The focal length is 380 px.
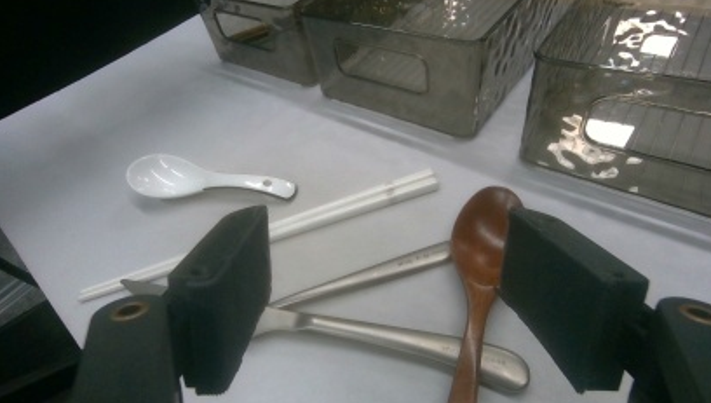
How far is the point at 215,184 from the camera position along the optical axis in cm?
28.4

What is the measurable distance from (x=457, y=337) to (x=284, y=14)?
0.916ft

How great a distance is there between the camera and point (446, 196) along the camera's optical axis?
25.0 centimetres

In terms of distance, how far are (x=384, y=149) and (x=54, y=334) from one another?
25.3 cm

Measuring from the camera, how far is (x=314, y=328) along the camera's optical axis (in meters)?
0.196

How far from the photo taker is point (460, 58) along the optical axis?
0.234 meters

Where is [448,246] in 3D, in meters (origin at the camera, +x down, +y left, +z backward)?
(0.026, -0.054, -0.222)

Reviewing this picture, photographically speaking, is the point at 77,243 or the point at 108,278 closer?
the point at 108,278

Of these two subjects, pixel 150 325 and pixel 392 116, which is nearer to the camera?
pixel 150 325

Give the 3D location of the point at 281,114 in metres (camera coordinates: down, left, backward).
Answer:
(-0.079, 0.067, -0.345)

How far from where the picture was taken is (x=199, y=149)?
33.0 cm

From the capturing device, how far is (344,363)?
189 millimetres

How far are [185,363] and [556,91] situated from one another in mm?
220

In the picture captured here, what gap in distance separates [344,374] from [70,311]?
7.29 inches

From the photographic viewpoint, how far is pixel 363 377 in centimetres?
18.3

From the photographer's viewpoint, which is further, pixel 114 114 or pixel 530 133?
pixel 114 114

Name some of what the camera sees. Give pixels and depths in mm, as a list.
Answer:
- wooden spoon [476, 257]: 200 mm
- steel knife [392, 335]: 189 mm

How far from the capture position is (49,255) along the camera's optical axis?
274 mm
